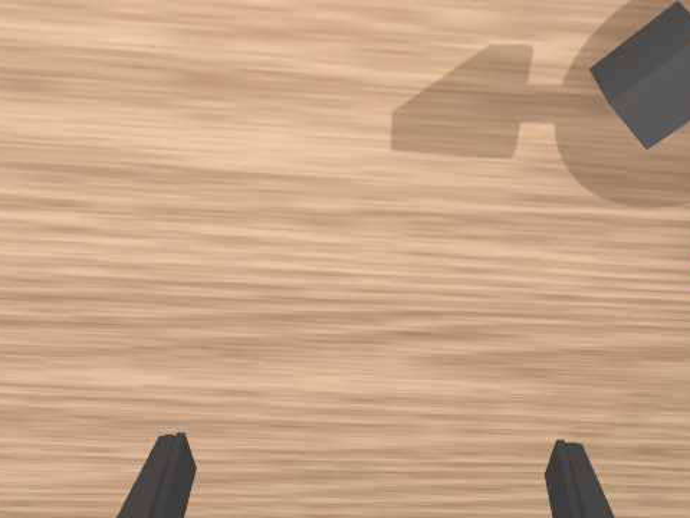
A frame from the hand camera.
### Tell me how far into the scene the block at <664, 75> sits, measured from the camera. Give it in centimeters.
Maybe 16.8 cm.

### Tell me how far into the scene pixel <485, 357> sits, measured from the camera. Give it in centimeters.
Maybe 28.0 cm.

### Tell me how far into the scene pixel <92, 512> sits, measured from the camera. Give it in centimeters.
Maybe 37.9 cm.

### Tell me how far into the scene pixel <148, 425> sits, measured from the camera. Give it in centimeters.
Maybe 32.1 cm.

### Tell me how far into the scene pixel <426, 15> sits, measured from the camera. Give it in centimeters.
Maybe 18.4 cm.

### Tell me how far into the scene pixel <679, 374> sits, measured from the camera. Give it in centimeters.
Maybe 28.3 cm.

